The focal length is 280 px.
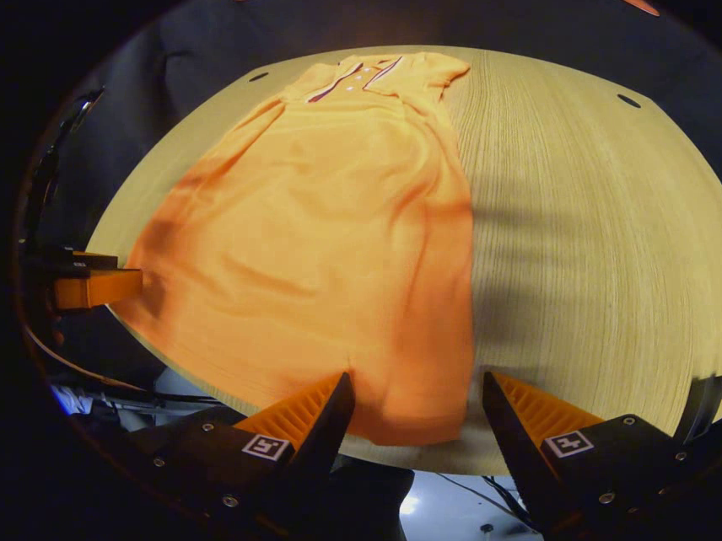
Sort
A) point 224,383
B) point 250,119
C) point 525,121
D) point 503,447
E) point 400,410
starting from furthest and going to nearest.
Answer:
1. point 250,119
2. point 525,121
3. point 224,383
4. point 400,410
5. point 503,447

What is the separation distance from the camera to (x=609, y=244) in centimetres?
13.5

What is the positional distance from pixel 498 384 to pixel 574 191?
0.18m

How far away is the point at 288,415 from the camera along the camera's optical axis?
103mm

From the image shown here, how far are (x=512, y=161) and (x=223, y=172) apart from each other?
274mm

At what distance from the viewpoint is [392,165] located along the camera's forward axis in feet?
0.63

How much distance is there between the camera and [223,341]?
0.17 m

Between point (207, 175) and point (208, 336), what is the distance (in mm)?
184

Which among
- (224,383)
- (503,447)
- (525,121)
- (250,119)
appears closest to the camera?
(503,447)

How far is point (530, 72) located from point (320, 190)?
18.14 inches

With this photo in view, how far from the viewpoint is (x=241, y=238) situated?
0.642ft

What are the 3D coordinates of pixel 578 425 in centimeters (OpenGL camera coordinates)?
(8.0, -7.1, -6.3)

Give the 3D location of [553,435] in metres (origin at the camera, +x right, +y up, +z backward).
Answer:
(0.066, -0.071, -0.062)

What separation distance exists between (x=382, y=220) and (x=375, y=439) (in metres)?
0.15

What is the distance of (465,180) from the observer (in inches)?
7.04

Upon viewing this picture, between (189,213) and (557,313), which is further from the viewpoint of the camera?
(189,213)

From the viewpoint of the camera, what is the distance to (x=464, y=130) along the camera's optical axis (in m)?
0.21

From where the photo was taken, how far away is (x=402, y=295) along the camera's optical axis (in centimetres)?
15.3

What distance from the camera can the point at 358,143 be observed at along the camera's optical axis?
21.3 cm

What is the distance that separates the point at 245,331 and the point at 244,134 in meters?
0.25

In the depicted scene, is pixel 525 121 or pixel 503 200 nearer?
pixel 503 200

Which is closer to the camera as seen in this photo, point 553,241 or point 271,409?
point 271,409

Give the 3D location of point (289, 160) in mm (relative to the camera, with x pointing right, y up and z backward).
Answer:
(-69, 111, -222)
